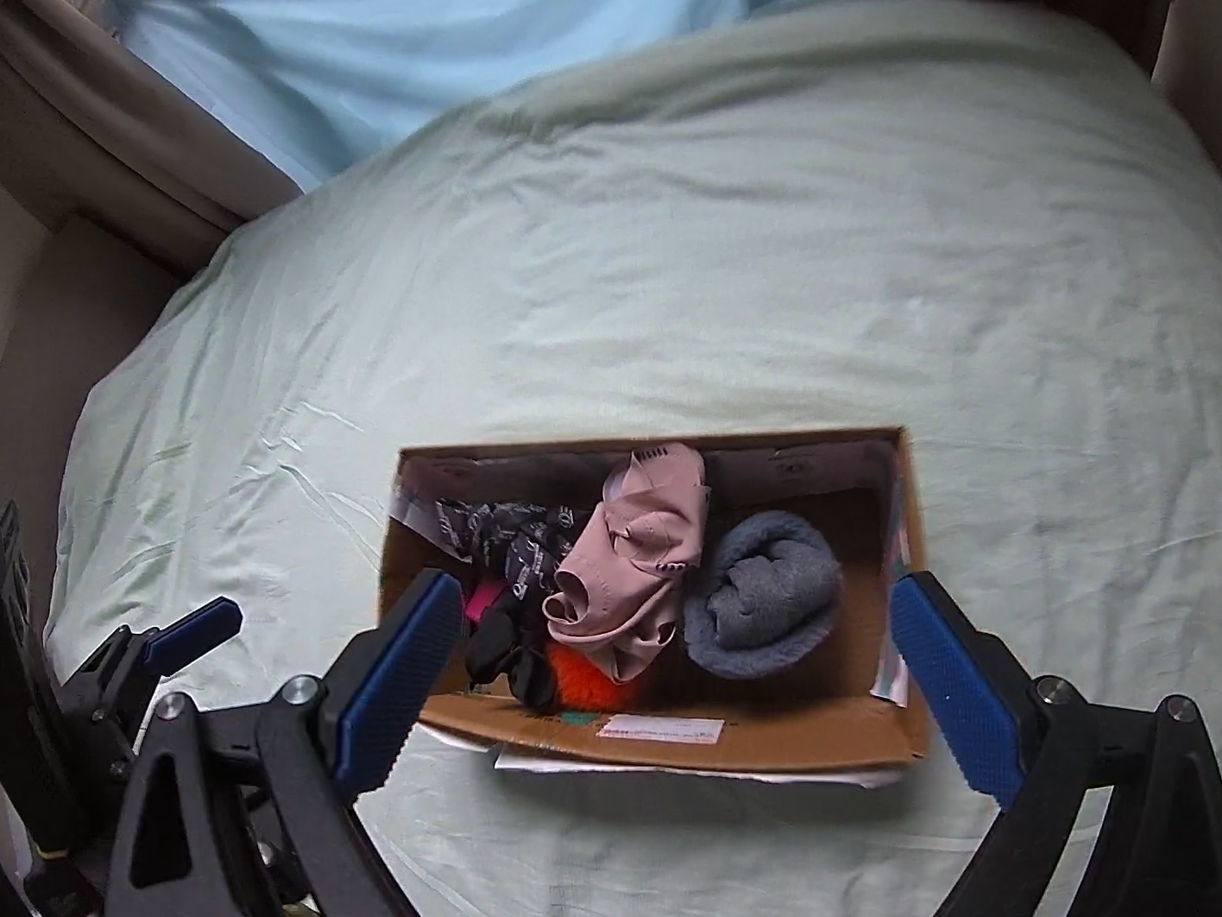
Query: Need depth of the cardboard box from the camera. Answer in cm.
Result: 25.4 centimeters.
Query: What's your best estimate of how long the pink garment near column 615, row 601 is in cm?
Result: 11.9 centimeters.
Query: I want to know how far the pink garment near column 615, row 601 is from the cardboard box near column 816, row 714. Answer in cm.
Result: 13.1 centimeters.
